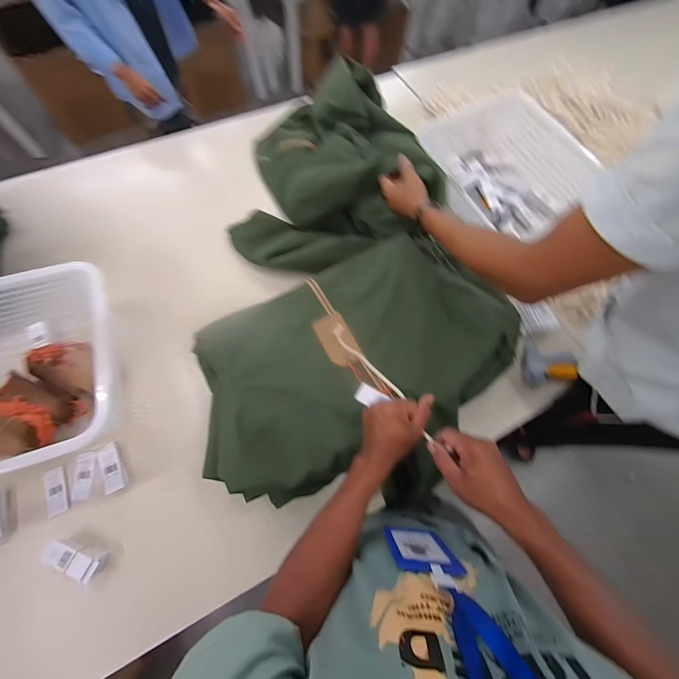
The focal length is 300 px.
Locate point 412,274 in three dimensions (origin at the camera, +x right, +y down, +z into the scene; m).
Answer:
(0.142, -0.126, 0.584)

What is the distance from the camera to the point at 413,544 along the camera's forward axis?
1.146ft

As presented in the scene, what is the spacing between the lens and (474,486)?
14.14 inches

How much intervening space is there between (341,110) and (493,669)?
1047mm

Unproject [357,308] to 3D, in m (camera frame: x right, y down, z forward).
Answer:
(0.036, -0.061, 0.593)

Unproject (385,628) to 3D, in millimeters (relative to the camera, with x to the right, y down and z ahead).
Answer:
(32, 206, 215)

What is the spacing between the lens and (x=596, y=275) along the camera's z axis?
1.063 ft

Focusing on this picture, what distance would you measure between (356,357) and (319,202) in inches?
17.82

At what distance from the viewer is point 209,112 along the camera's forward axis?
1.890 metres

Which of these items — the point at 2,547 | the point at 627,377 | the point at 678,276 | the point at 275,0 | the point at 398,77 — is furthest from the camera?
the point at 275,0

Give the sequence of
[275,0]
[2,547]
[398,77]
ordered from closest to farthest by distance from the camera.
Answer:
[2,547], [398,77], [275,0]

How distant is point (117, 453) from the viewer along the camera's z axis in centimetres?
58.1

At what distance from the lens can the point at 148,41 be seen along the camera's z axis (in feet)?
3.524

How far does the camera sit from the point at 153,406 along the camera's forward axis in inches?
25.33

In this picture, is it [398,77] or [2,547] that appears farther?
[398,77]

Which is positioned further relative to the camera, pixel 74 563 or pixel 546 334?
pixel 546 334

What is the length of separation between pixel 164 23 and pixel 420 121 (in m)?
1.089

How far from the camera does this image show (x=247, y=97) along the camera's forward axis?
203.5 centimetres

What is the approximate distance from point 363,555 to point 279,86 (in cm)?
280.6

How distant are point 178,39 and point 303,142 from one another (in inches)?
39.57

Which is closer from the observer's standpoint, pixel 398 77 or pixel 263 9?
pixel 398 77

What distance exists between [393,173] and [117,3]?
112.1 cm

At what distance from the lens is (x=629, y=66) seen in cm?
108.8
